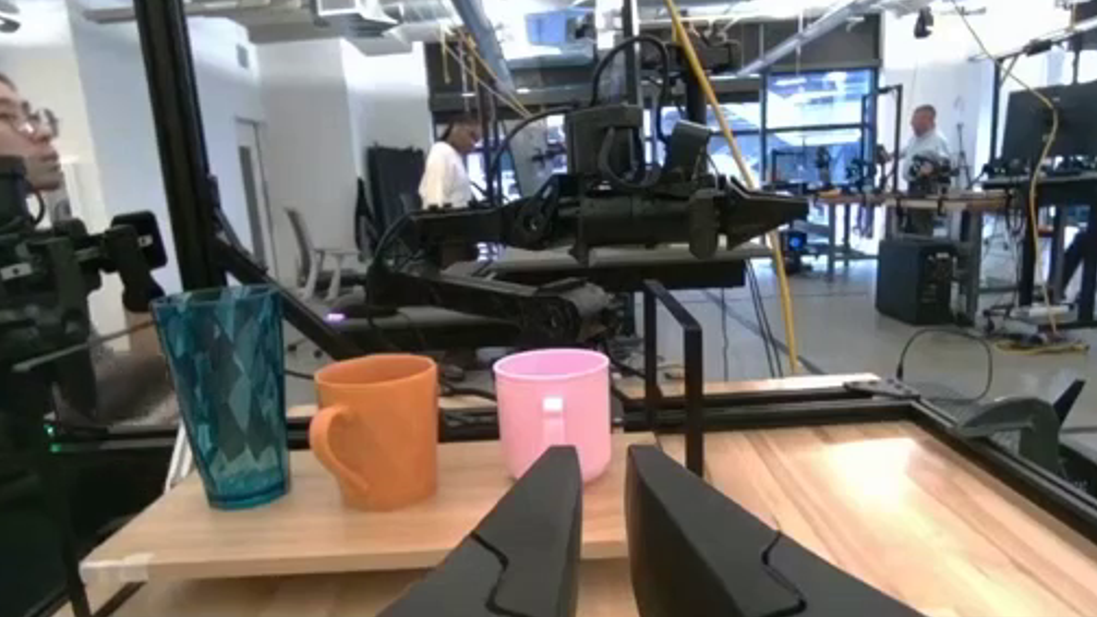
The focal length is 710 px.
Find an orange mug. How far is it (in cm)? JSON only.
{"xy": [371, 432], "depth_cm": 48.4}
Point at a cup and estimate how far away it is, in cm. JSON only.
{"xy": [217, 323], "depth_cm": 49.1}
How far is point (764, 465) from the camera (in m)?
0.64
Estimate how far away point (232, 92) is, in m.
5.14
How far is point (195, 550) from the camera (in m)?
0.46
